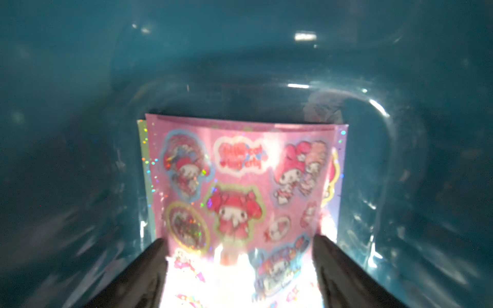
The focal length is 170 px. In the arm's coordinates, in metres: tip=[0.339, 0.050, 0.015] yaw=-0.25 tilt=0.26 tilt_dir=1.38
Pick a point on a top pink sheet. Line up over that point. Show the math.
Top pink sheet: at (239, 173)
Where the gripper would land: (241, 246)
Offset right in the image ≈ -0.002 m
Offset up in the image ≈ 0.043 m
Image right, in the arm's axes = (cos(yaw), sin(yaw)) = (cos(-0.25), sin(-0.25)) = (0.969, -0.247)
Image up, in the arm's axes = (-sin(yaw), cos(yaw)) = (0.247, 0.969)
Move = offset right · image right + offset up · image up = -0.002 · (0.969, -0.247) + 0.043 · (0.247, 0.969) = (0.009, 0.042) m
Goal = tip + move = (0.339, 0.050) + (0.009, 0.042) = (0.348, 0.092) m
Distance to move = √(0.009² + 0.042²) = 0.043 m
Lined up to begin with (within 0.02 m)? 0.043 ≥ 0.02, so no
